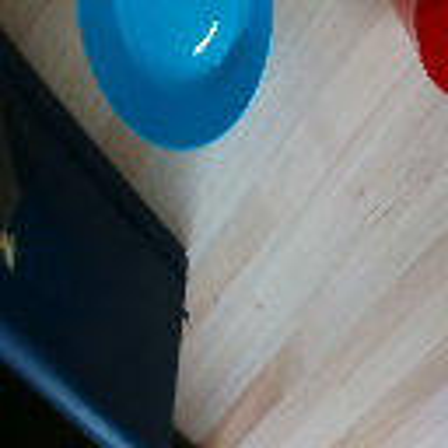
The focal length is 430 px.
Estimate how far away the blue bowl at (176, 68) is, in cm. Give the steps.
Physical size ≈ 10.8 cm
Opposite edges: (96, 75), (260, 75)
Size in the image = 260 − 96 = 164 px
Depth = focal length × physical size ÷ size in the image = 430 × 10.8 ÷ 164 = 28.3 cm
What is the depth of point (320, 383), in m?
0.407
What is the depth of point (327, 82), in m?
0.313
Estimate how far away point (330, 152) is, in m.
0.330
